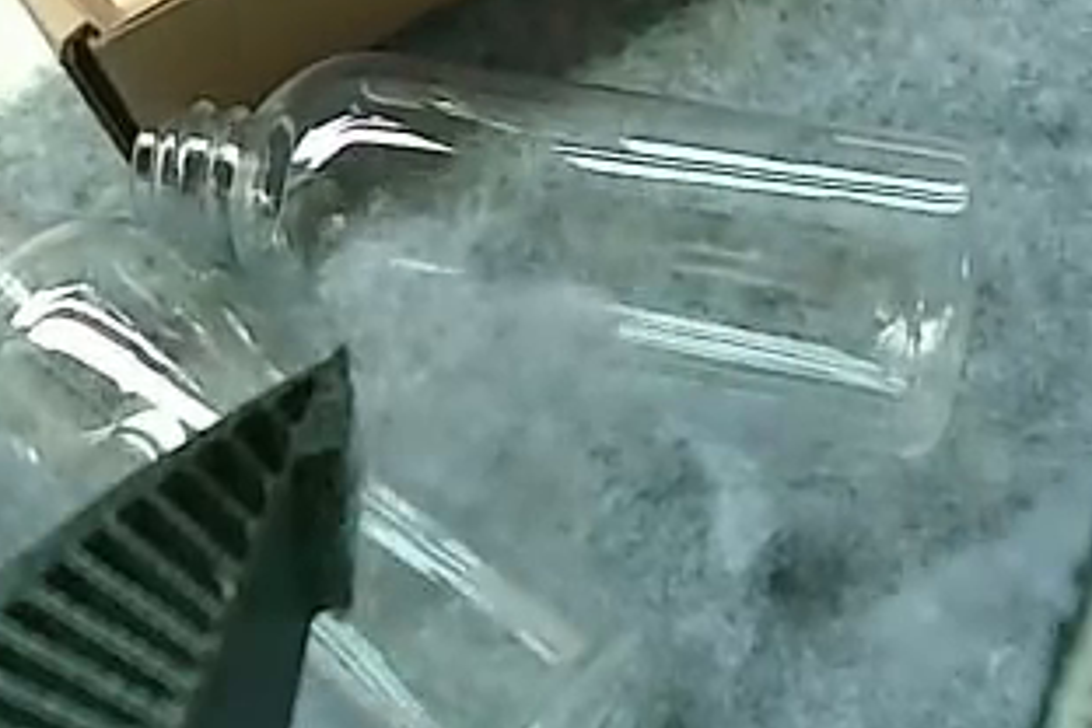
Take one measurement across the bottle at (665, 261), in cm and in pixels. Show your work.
True size ≈ 12.3 cm
Opposite edges: (133, 177), (966, 309)
Size in the image = sqrt((966 - 133)^2 + (309 - 177)^2) = 843 px
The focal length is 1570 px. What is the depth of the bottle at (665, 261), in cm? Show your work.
Distance from the camera = focal length * true size / size in the image = 1570 * 12.3 / 843 = 22.9 cm
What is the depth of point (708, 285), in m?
0.23
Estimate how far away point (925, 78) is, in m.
0.24
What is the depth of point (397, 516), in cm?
22.0
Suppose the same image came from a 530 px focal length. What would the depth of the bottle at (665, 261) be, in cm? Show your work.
Distance from the camera = focal length * true size / size in the image = 530 * 12.3 / 843 = 7.7 cm
